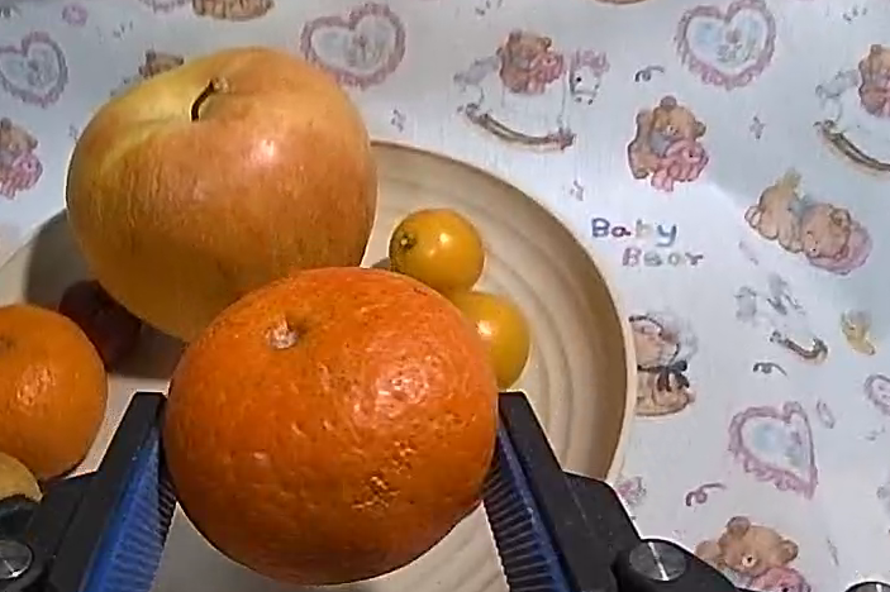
Q1. Would a coin placed midway between the red fruit at (108, 324) and the orange at (332, 415) be on the right of the orange at (332, 415) in the photo?
A1. no

Q2. For someone facing the lens head-on, which arm, right or left, would have to reach across their body to touch the red fruit at (108, 324)?
A2. left

